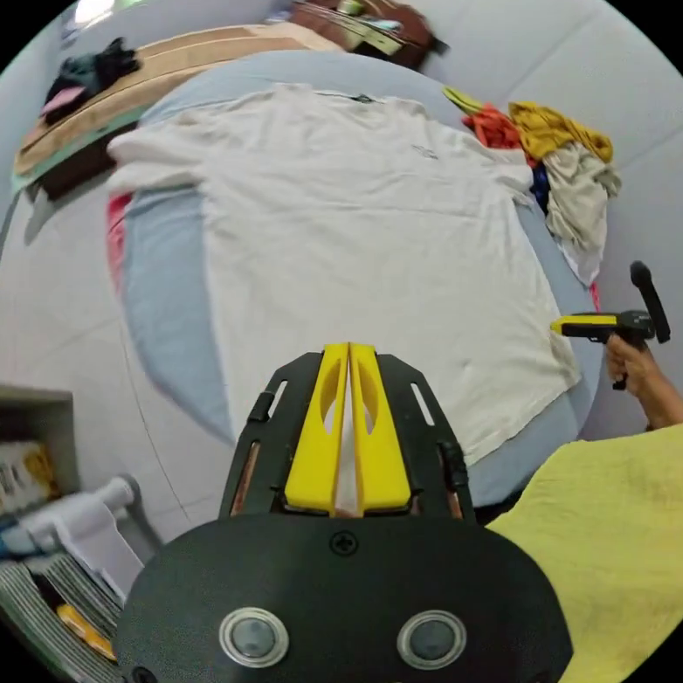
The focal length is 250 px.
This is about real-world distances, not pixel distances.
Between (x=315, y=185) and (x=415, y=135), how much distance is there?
1.412ft

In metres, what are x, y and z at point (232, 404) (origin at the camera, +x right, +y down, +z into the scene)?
(-0.139, 0.079, 0.291)

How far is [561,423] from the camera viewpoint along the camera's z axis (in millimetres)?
464

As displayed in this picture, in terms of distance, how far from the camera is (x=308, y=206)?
392 mm

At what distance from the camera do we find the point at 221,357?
0.988 feet

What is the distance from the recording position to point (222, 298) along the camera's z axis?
32.0 cm

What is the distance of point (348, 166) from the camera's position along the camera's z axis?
44.6 cm

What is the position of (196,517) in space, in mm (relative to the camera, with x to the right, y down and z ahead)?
(-198, 235, 246)

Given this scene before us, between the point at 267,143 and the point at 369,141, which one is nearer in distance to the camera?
the point at 267,143

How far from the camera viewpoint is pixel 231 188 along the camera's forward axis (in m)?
0.36

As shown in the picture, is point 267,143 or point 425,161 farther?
point 425,161

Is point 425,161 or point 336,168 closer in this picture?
point 336,168

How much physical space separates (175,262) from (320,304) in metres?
0.23

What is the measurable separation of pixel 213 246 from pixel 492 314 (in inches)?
20.90

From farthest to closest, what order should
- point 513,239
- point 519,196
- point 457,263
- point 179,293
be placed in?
point 519,196 > point 513,239 > point 457,263 > point 179,293

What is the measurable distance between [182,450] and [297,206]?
41.2 centimetres

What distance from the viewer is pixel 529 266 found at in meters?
0.55

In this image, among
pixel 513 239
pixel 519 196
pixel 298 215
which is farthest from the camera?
pixel 519 196

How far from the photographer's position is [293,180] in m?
0.40

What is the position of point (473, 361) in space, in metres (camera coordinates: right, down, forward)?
(0.244, 0.034, 0.414)

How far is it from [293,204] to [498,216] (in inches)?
22.14

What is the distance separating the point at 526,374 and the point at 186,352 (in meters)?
0.64

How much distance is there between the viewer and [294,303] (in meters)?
0.35
